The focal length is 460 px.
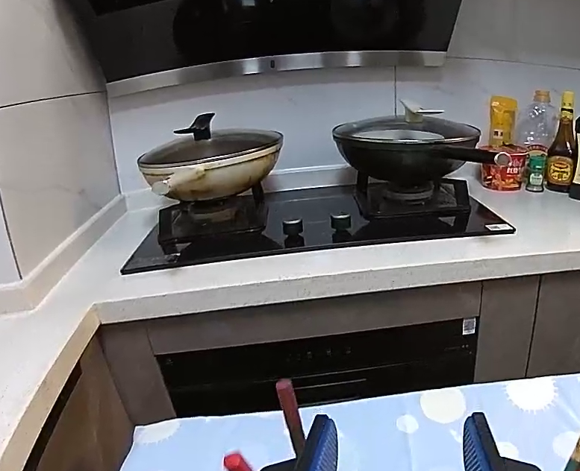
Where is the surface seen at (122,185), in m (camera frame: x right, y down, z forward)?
(-0.491, -0.154, 1.277)

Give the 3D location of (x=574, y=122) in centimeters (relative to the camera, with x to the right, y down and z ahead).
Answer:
(72.6, -33.0, 102.6)

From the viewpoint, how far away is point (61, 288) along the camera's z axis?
81.5 cm

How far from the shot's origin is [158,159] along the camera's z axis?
3.008ft

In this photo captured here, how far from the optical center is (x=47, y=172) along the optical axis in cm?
86.0

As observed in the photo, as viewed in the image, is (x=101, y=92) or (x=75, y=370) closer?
(x=75, y=370)

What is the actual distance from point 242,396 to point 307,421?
0.364 meters

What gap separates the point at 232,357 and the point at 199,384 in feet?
0.300

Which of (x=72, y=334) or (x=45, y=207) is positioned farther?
(x=45, y=207)

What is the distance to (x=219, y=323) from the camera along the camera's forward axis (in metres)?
0.759

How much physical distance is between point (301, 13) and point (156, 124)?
1.593 ft

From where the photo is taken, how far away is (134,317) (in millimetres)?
741

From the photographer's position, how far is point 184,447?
0.469m

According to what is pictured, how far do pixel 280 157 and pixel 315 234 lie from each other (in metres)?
0.432

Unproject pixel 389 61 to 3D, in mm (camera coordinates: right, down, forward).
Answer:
(237, -464, 1131)

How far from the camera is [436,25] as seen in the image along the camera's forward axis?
3.402 feet

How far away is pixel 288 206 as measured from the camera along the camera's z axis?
1084mm

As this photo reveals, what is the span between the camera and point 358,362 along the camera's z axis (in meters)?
0.799

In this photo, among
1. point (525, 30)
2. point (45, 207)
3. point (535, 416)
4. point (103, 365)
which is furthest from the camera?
point (525, 30)

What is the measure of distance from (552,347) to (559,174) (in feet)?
1.675

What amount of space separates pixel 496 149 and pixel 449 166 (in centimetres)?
33.5

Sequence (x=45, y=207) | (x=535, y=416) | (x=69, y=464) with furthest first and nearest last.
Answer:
(x=45, y=207) > (x=69, y=464) > (x=535, y=416)
